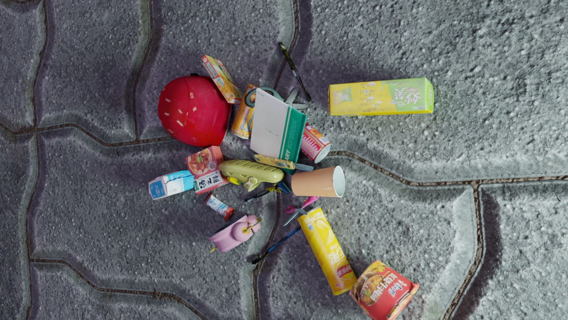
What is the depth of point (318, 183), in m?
0.996
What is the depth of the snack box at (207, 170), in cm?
119.2
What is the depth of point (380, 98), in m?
0.885
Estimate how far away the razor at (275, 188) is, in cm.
112.4
